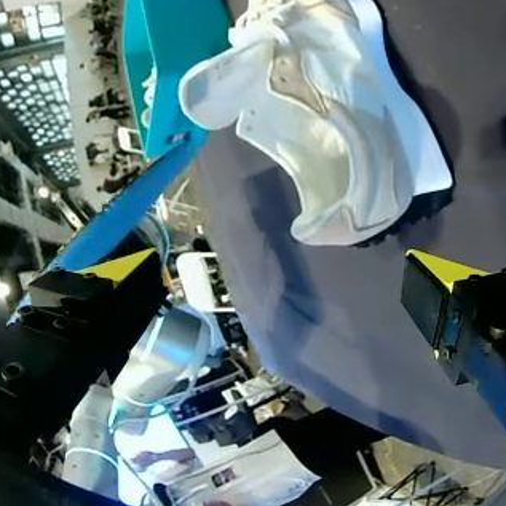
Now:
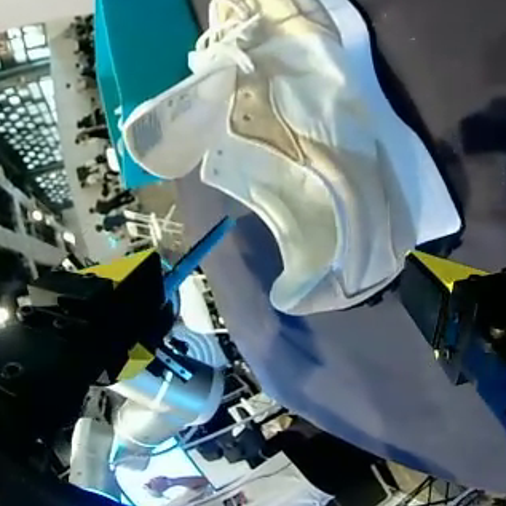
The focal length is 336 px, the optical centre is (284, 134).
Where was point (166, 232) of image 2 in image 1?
[173, 212]
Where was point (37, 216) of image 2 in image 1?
[43, 193]
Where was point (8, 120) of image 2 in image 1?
[19, 97]
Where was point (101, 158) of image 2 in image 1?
[111, 138]
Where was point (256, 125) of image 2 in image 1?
[290, 85]
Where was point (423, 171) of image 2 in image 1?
[421, 133]
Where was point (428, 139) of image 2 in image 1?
[426, 108]
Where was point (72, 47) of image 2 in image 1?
[87, 26]
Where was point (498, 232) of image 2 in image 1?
[486, 191]
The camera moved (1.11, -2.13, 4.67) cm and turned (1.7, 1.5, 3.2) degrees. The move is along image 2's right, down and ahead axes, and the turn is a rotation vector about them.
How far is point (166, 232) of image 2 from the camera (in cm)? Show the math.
Same point in image 1: (173, 212)
Lens distortion: too large to triangulate
Estimated depth: about 434.2 cm
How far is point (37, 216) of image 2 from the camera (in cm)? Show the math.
Same point in image 1: (43, 193)
Lens distortion: too large to triangulate
Estimated depth: about 571.6 cm
